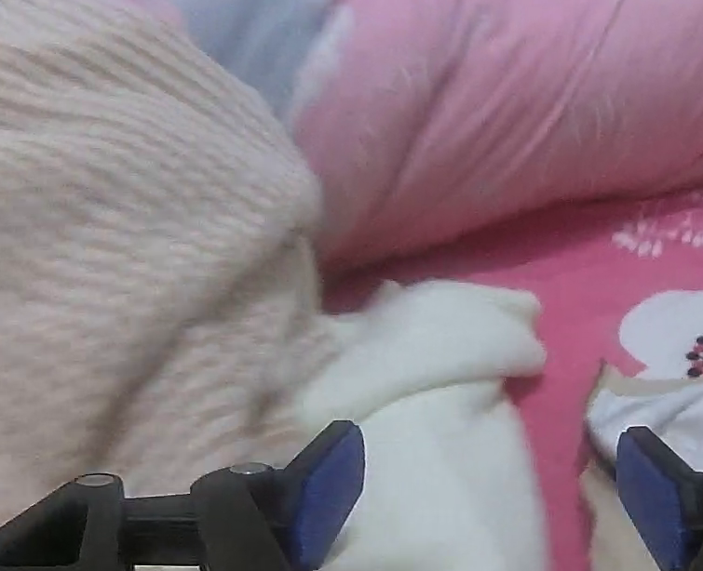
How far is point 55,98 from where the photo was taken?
33.2 centimetres

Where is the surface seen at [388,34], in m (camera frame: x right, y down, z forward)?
(0.023, -0.188, 0.506)

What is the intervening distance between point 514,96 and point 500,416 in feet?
0.850

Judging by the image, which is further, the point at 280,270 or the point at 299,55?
the point at 299,55

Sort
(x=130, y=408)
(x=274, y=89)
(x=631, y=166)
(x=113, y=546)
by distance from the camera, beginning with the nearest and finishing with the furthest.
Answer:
(x=113, y=546)
(x=130, y=408)
(x=274, y=89)
(x=631, y=166)

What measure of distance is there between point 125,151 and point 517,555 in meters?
0.271

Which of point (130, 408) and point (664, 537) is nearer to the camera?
point (664, 537)

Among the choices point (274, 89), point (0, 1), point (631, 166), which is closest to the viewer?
point (0, 1)

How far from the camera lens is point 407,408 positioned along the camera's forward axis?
368mm

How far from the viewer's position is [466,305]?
0.455m

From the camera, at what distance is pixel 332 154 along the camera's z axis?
0.508m

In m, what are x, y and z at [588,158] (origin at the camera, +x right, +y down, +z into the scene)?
(0.202, -0.111, 0.573)

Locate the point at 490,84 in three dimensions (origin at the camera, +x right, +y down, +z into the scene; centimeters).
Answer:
(10.4, -15.7, 52.2)

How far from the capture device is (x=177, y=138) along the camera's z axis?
13.87 inches

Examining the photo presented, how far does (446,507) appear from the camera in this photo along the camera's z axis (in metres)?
0.319

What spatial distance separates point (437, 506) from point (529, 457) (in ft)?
0.327

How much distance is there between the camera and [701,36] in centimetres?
55.8

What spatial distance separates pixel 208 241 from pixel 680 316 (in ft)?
1.193

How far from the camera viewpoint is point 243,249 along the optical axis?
349 millimetres

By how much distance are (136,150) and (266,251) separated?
8.7cm

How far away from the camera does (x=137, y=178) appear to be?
1.062ft

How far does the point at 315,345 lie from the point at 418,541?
5.49 inches

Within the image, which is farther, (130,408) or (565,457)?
(565,457)
